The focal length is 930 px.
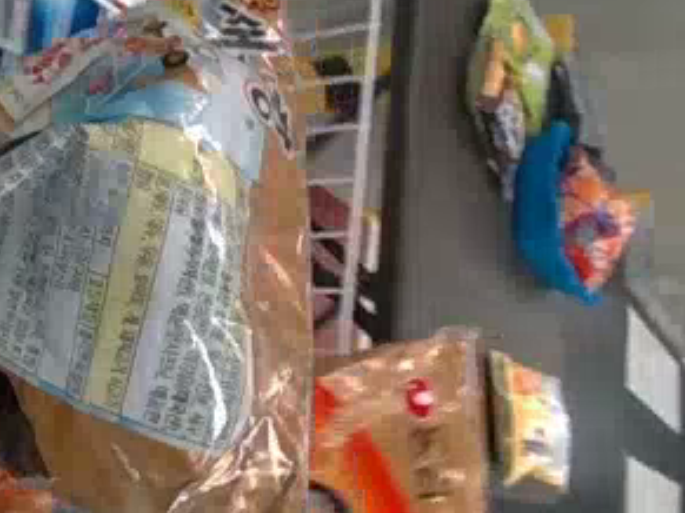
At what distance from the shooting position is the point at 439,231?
1274mm

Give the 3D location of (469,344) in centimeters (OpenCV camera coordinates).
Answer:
(4.7, 3.3, 35.6)

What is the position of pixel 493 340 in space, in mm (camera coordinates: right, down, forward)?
(221, 124, 1419)

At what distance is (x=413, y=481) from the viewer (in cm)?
33.6

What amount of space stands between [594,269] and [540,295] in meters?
0.102

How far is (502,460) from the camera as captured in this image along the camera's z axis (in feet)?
4.464

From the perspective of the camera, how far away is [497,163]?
1.451 meters

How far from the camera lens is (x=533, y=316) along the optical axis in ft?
5.146

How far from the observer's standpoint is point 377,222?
1.209 metres

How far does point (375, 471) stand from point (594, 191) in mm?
1299

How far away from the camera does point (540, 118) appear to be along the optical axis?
155.8 centimetres

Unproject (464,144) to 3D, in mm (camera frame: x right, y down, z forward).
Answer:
(174, -163, 1364)

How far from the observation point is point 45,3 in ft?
1.409

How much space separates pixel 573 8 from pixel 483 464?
1.551 metres

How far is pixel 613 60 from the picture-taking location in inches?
68.67
